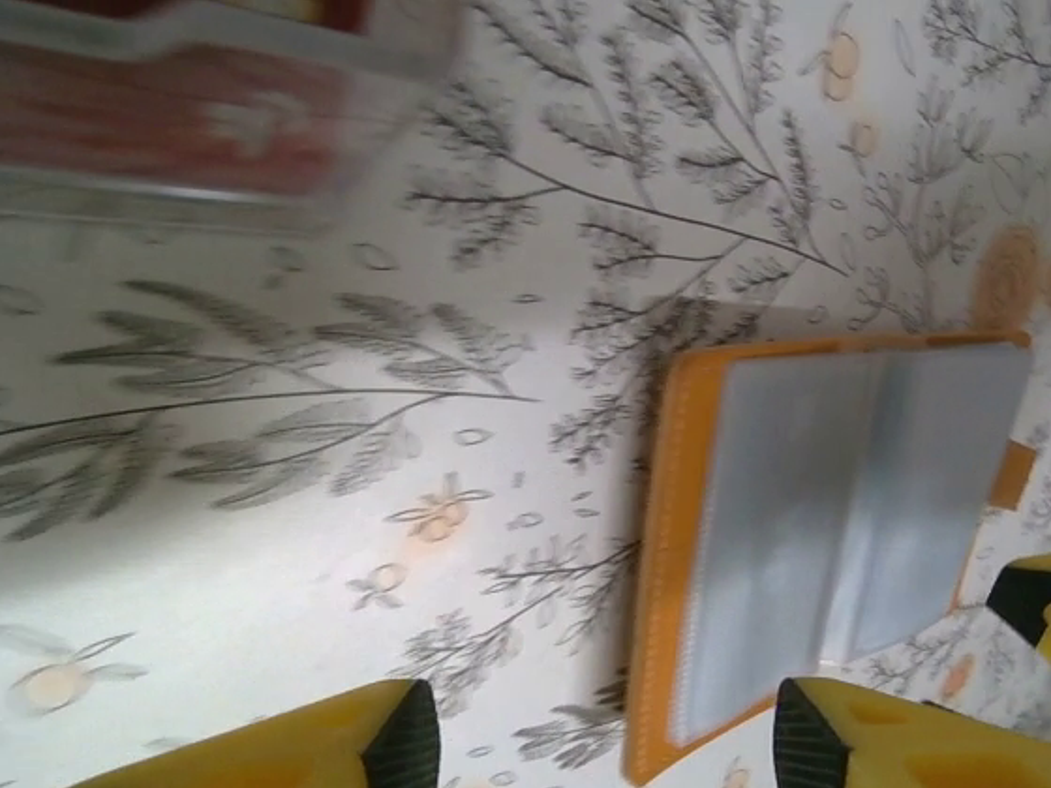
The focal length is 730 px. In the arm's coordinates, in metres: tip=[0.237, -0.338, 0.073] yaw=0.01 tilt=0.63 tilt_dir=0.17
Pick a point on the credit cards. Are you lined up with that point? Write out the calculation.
Credit cards: pixel (173, 106)
Going straight down, the gripper lands at: (423, 543)
Offset right in the image: about -0.030 m
Offset up in the image: about 0.072 m
Image right, in the arm's axes = (cos(yaw), sin(yaw)) = (cos(0.01), sin(0.01)) = (1.000, 0.010)
Image up, in the arm's axes = (-sin(yaw), cos(yaw)) = (-0.010, 1.000)
Move = offset right * image right + offset up * image up = -0.030 * (1.000, 0.010) + 0.072 * (-0.010, 1.000) = (-0.031, 0.072) m
Target = tip + move = (0.237, -0.338) + (-0.031, 0.072) = (0.206, -0.266) m
Distance to move = sqrt((-0.031)^2 + 0.072^2) = 0.078 m
Lined up (within 0.02 m)? 0.078 >= 0.02, so no
